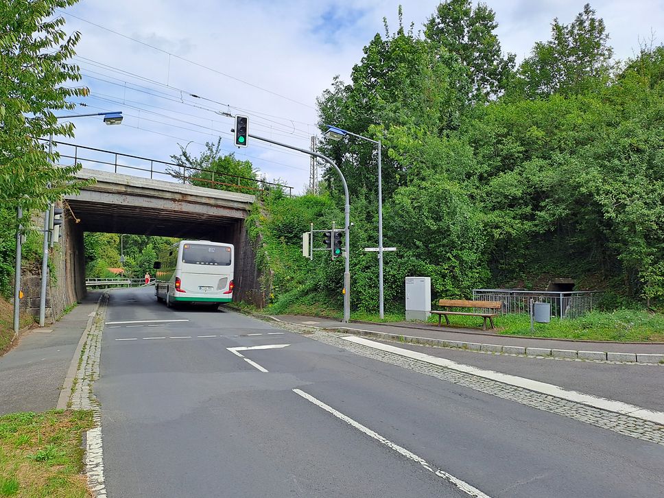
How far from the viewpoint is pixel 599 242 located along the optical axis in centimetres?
1922

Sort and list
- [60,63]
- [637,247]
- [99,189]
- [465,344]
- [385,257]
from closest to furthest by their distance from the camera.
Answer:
[60,63] → [465,344] → [637,247] → [385,257] → [99,189]

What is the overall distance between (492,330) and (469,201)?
762cm

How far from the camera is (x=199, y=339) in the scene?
13.7 meters

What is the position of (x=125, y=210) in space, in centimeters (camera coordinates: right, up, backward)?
(-1248, 231, -2831)

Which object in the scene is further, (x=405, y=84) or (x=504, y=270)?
(x=405, y=84)

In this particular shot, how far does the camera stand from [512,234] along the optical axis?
66.9ft

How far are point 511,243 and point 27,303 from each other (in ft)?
66.5

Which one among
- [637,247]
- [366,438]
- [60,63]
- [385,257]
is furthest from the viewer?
[385,257]

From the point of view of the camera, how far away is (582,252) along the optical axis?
20672 mm

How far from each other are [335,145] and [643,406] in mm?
25188

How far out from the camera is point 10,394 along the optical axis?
7.17 metres

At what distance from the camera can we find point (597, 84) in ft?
89.3

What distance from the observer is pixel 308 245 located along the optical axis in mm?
20172

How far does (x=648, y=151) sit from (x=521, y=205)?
5579 mm

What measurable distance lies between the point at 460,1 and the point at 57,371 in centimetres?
4093

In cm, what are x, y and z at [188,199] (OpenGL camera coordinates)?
(-837, 291, -2736)

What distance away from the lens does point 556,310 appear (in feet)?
54.3

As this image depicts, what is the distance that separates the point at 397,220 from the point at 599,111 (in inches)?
427

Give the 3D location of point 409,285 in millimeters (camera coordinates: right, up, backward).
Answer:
(3006, -1417, -18047)

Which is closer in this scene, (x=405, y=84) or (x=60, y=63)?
(x=60, y=63)

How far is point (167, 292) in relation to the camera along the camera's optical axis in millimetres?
27547

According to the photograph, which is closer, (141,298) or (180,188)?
(180,188)
